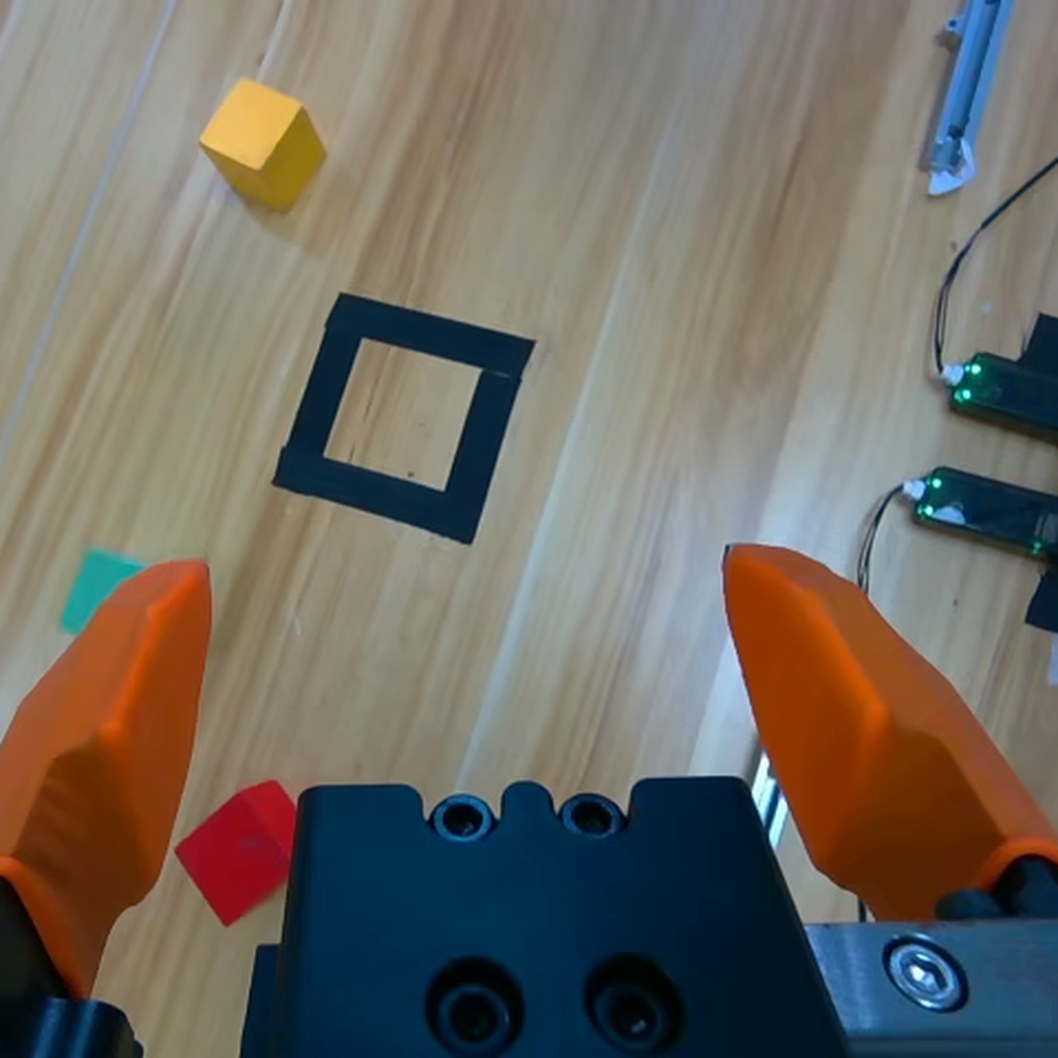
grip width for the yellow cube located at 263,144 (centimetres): 5
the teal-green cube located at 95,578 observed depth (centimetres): 39
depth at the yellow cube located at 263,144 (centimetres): 41
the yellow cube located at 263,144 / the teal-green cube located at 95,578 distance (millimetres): 219
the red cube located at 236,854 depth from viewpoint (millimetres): 357
